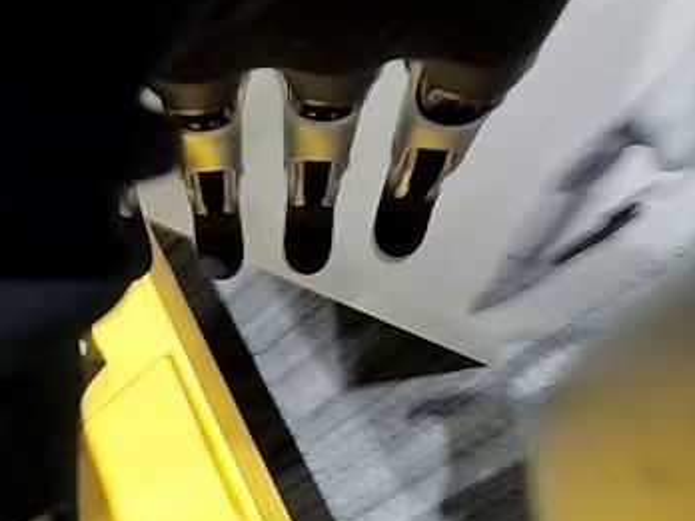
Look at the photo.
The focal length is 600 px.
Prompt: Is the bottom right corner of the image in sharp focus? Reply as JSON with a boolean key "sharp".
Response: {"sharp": false}

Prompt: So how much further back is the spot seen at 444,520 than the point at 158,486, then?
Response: 8 cm.

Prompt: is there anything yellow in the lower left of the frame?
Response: Yes, there's a bright yellow part in the lower left.

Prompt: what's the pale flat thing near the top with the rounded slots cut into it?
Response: It looks like a light grey slotted plate with metallic pieces sitting in its slots.

